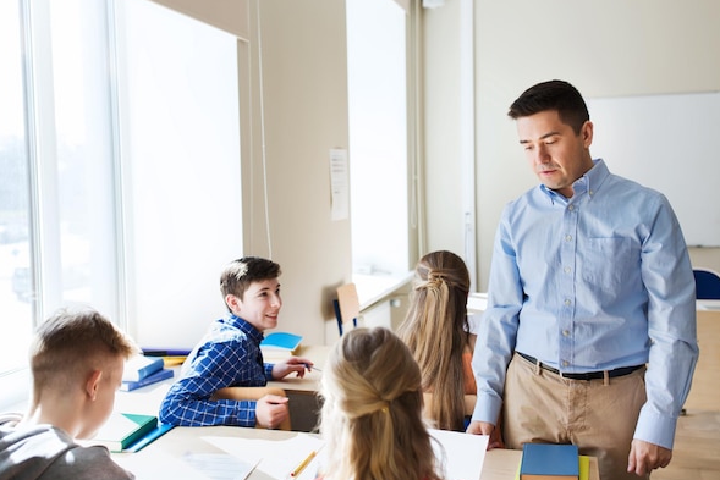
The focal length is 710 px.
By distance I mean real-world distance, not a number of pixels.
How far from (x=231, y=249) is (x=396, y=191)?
2.73 meters

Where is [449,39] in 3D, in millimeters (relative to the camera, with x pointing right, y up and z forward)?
(692, 1554, 5512)

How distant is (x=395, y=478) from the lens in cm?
108

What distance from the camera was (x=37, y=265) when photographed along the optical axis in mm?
2297

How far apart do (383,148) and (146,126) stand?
2803 mm

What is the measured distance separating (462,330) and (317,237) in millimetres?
1465

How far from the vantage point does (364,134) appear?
533cm

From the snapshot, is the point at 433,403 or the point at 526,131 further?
the point at 433,403

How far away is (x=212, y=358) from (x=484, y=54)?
4.01 metres

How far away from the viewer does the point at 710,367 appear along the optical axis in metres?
3.71

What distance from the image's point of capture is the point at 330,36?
3.62 metres

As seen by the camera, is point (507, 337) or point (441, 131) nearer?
point (507, 337)

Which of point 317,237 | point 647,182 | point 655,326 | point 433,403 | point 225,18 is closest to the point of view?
point 655,326

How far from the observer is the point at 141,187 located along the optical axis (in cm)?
273

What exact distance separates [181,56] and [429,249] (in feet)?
11.1

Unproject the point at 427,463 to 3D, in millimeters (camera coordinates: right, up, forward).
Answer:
(106, -352, 1115)

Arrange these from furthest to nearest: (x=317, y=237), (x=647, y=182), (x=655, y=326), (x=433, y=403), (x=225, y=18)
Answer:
1. (x=647, y=182)
2. (x=317, y=237)
3. (x=225, y=18)
4. (x=433, y=403)
5. (x=655, y=326)

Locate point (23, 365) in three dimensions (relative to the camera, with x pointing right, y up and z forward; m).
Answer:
(-1.06, -0.40, 2.26)

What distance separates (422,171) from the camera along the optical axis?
563 cm

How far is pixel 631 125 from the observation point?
16.7ft

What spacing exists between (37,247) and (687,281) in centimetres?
191

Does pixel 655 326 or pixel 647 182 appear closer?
pixel 655 326

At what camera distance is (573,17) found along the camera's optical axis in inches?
204
